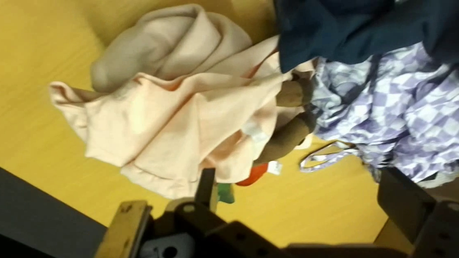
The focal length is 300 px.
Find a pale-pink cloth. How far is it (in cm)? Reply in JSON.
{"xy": [183, 118], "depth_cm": 24.2}
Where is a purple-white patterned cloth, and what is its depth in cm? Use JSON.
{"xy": [406, 119], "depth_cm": 33.4}
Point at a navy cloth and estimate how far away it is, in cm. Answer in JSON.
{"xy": [343, 31], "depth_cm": 29.5}
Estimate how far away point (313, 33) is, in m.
0.282
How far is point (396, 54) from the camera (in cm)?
30.7
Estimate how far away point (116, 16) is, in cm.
31.0
